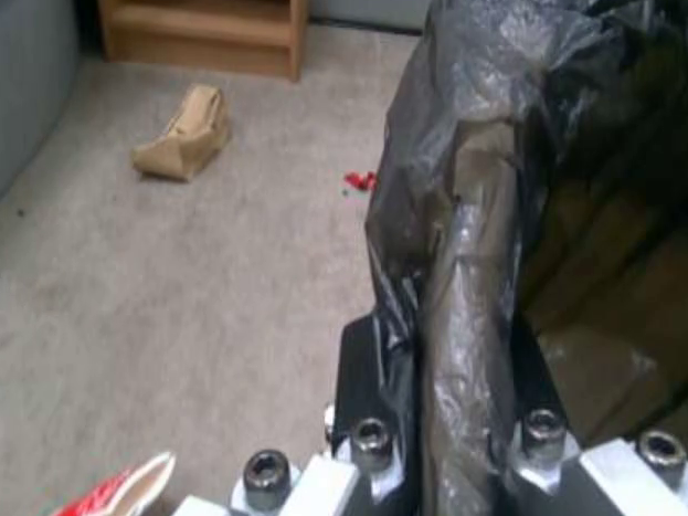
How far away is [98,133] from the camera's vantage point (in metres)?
0.962

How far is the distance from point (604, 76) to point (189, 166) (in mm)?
831

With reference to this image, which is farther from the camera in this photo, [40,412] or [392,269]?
[40,412]

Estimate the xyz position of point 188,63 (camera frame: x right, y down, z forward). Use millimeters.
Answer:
(-324, -305, 1184)

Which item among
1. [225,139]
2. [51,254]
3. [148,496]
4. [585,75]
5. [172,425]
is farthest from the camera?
[225,139]

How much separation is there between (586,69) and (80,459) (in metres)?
0.567

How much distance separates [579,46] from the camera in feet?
0.446

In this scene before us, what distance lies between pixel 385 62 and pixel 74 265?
0.789 meters

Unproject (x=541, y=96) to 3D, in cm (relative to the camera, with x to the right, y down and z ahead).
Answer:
(4.9, -3.0, 13.2)

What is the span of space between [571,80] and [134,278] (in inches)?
27.01

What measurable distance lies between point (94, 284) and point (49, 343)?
8.7 centimetres

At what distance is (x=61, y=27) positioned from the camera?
98.8 cm

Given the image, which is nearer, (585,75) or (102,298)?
(585,75)

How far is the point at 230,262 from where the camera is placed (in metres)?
0.773

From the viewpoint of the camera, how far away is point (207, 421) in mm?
599

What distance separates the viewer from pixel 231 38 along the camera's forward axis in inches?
45.95

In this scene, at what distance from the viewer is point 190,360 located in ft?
2.132

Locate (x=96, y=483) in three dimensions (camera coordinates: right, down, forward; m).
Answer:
(-0.241, 0.166, 0.542)

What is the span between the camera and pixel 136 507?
462 mm

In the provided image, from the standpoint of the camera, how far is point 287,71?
1.192 m

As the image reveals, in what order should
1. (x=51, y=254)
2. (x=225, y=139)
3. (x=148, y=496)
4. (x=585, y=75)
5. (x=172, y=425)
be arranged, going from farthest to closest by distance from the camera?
(x=225, y=139) > (x=51, y=254) > (x=172, y=425) > (x=148, y=496) > (x=585, y=75)

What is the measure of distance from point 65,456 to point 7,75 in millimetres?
488

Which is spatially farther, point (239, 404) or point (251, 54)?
point (251, 54)
